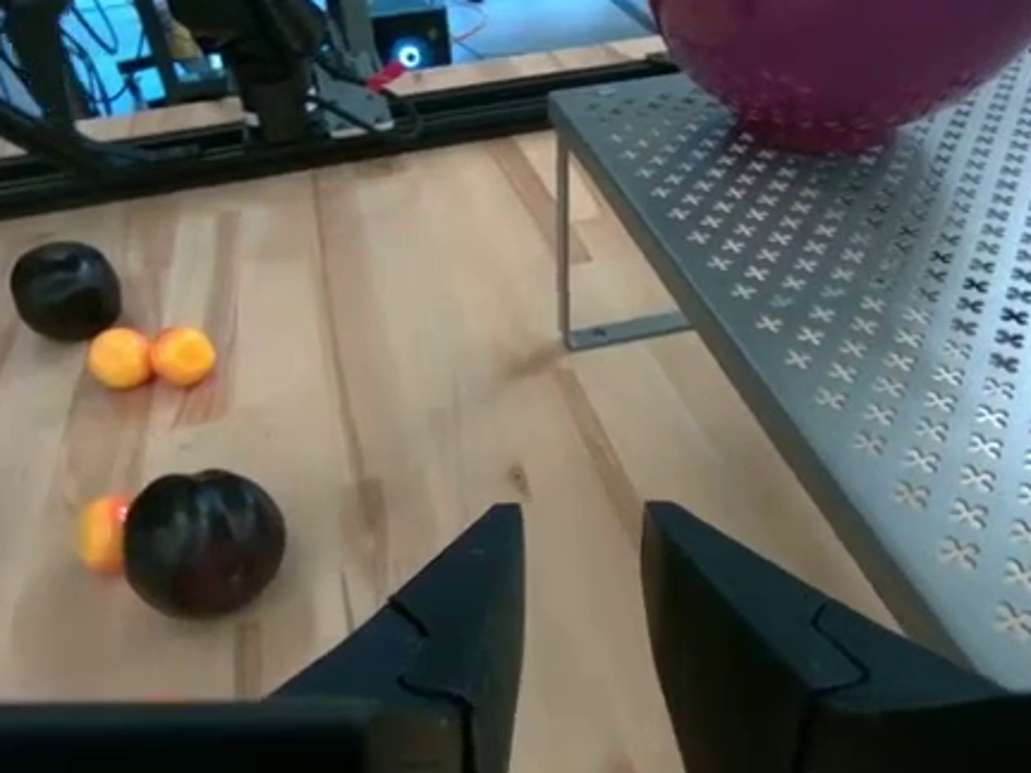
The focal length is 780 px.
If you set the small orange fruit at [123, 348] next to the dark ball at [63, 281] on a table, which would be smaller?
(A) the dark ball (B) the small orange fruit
(B) the small orange fruit
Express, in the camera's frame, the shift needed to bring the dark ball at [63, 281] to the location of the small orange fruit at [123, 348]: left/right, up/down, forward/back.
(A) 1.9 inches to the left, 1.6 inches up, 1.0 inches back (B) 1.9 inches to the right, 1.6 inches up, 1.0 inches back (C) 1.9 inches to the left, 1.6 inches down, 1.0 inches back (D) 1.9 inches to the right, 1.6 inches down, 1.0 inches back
(D) 1.9 inches to the right, 1.6 inches down, 1.0 inches back
